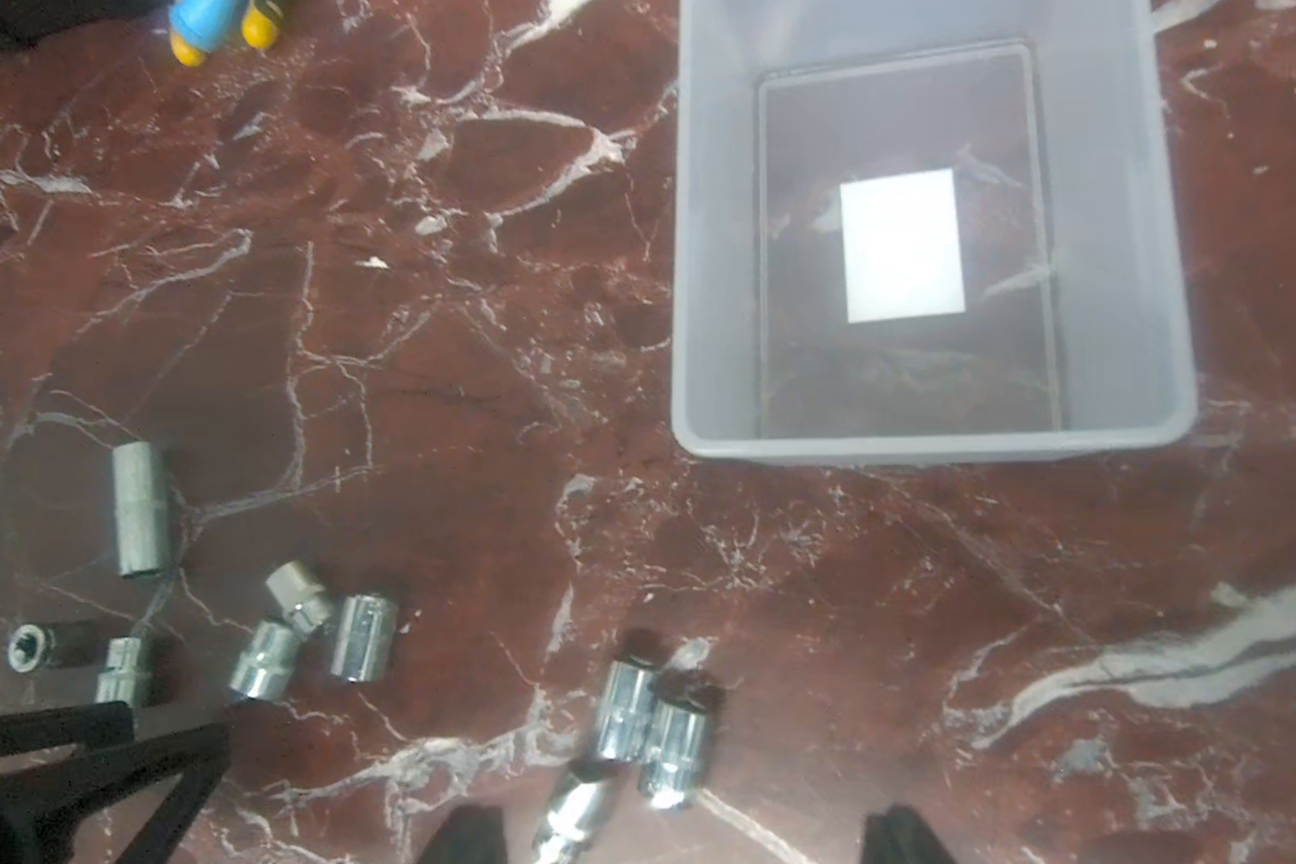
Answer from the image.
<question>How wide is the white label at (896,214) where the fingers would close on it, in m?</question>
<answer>I'd say 0.036 m.</answer>
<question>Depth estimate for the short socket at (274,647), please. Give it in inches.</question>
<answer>Roughly 10.4 in.</answer>
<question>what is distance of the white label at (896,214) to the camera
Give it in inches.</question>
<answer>Approximately 9.9 in.</answer>
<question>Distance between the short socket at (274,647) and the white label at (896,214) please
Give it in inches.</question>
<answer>~9.8 in</answer>
